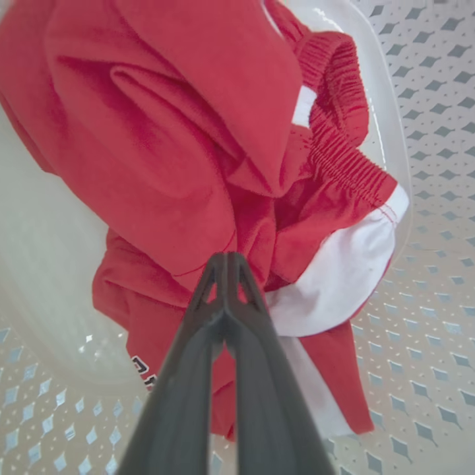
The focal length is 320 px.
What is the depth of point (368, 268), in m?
0.14
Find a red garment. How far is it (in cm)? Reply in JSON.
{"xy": [171, 185], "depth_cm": 12.0}
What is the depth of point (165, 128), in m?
0.11
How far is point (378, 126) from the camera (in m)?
0.18
